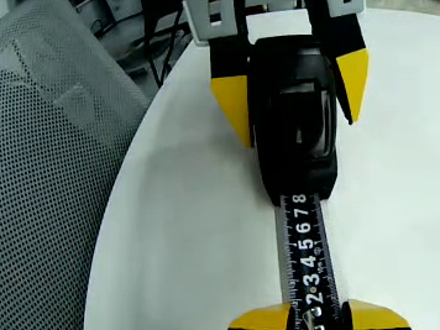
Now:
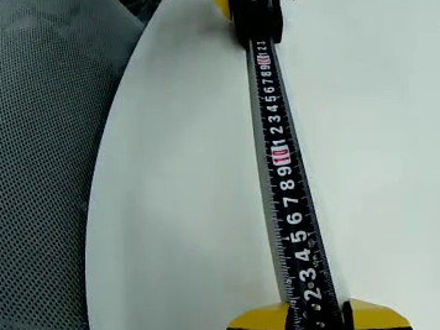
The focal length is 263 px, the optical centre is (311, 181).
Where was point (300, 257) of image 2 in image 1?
moved
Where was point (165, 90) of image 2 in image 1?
[160, 265]
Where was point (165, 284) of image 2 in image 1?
out of view
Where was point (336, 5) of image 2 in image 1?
[414, 123]
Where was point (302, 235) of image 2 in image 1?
moved
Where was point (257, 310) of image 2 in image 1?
on the gripper
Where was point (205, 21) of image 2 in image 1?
[225, 124]
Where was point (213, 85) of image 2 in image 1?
[233, 287]
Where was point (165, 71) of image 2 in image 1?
[161, 218]
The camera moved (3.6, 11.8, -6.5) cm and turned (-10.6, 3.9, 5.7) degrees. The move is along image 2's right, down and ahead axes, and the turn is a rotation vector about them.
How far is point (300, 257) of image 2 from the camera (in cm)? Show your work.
Match in image 1: it moved, so can't triangulate
Estimated depth ≈ 12.8 cm
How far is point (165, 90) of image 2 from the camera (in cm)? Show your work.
Match in image 1: (160, 265)
Lens distortion: too large to triangulate
Estimated depth ≈ 20.3 cm
